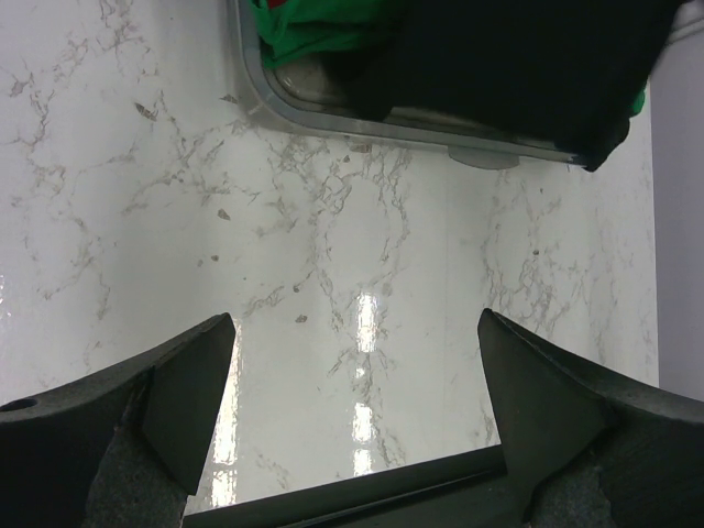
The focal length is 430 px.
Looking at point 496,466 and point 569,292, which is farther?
point 569,292

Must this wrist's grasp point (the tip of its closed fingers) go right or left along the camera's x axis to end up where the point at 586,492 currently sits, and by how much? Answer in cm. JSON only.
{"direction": "right", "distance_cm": 4.4}

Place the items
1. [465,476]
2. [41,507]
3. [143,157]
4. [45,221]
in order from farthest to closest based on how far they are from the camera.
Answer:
1. [465,476]
2. [143,157]
3. [45,221]
4. [41,507]

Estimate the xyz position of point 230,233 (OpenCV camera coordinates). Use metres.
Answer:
(-0.097, -0.025, 0.330)

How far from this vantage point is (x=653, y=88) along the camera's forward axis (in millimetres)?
834

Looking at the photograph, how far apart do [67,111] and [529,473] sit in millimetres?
321

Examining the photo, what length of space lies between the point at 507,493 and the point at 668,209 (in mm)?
620

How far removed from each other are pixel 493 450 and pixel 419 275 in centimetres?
22.6

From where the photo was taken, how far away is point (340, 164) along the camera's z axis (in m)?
0.39

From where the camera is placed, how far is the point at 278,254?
13.84 inches

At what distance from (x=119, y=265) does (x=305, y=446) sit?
0.661ft

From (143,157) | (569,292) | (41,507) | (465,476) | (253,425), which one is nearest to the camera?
(41,507)

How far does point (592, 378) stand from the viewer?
87 mm

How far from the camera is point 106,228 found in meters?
0.28

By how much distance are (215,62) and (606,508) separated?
358mm

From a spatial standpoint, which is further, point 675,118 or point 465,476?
point 675,118

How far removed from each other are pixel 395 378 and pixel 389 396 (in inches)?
0.68

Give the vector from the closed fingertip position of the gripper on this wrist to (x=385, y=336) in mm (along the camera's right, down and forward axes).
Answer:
(28, 47, 259)

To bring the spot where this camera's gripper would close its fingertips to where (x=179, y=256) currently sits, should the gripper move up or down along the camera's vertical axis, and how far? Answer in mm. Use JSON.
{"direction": "up", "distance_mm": 25}

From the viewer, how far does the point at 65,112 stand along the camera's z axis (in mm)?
273

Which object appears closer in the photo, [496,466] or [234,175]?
[234,175]

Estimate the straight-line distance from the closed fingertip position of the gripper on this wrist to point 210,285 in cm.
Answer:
20.1

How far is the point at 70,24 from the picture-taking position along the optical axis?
0.28m

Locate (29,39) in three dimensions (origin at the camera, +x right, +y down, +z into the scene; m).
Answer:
(-0.203, -0.141, 0.264)

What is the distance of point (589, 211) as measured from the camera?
630 millimetres

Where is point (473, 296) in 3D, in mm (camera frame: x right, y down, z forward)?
(128, 33, 479)

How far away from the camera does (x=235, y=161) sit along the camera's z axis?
33.5cm
